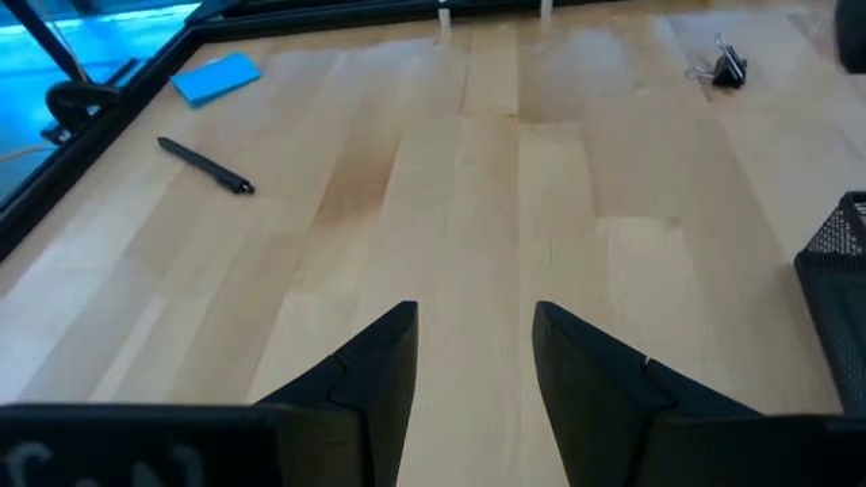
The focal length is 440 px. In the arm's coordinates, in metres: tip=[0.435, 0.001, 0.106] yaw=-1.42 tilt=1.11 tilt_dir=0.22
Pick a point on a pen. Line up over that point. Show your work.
Pen: pixel (204, 165)
Spot straight below the gripper: (497, 465)
Gap right in the picture ≈ -0.216 m
Gap up in the picture ≈ 0.232 m
Picture right, in the arm's axes = (cos(yaw), sin(yaw)) = (cos(-1.42), sin(-1.42)) = (0.150, -0.989)
Picture up, in the arm's axes = (-sin(yaw), cos(yaw)) = (0.989, 0.150)
Move = gap right · picture right + gap up · picture up = -0.216 · (0.150, -0.989) + 0.232 · (0.989, 0.150) = (0.197, 0.248) m
Target = tip + move = (0.435, 0.001) + (0.197, 0.248) = (0.632, 0.249) m
Distance to move = √(0.197² + 0.248²) = 0.317 m
Lined up to begin with (within 0.02 m)? 0.317 ≥ 0.02, so no
